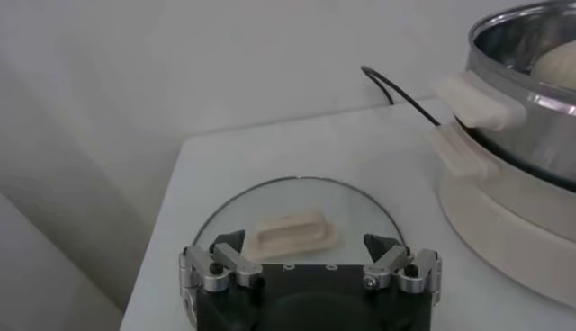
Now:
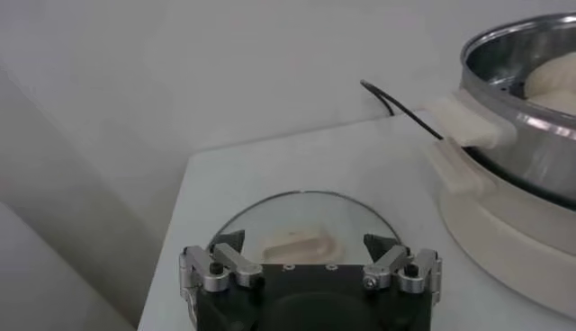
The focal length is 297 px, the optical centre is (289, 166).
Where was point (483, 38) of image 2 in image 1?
[492, 20]
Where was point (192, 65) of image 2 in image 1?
[188, 43]
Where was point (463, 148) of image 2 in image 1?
[468, 131]
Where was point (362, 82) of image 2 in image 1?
[362, 67]
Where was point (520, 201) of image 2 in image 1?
[525, 187]
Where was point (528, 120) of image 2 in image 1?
[539, 100]
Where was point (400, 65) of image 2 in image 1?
[402, 52]
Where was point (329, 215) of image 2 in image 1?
[326, 201]
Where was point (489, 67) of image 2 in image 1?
[495, 52]
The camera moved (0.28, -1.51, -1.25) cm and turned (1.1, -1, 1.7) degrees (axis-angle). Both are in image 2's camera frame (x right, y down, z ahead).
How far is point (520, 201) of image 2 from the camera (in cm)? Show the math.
Same point in image 1: (525, 187)
Lens distortion: small
Without the rotation = (525, 187) rotated by (-1.1, 1, -1.7) degrees = (535, 186)
Disparity in x = 535 - 520 = 15 px
Pixels from centre = 535 - 289 = 246 px
Depth = (focal length × move right - pixels from centre × move ahead) / disparity = (297 × 0.28 - 246 × (-1.25)) / 15 = (83.16 - (-307.5)) / 15 = 390.66 / 15 = 26.0 cm
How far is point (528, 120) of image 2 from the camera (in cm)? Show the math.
Same point in image 1: (539, 100)
Lens distortion: small
Without the rotation = (539, 100) rotated by (-1.1, 1, -1.7) degrees = (545, 97)
Disparity in y = 97 - 120 = -23 px
Pixels from centre = 97 - 166 = -69 px
Depth = (focal length × move down - pixels from centre × move ahead) / disparity = (297 × (-1.51) - (-69) × (-1.25)) / (-23) = (-448.47 - 86.25) / (-23) = -534.72 / (-23) = 23.2 cm
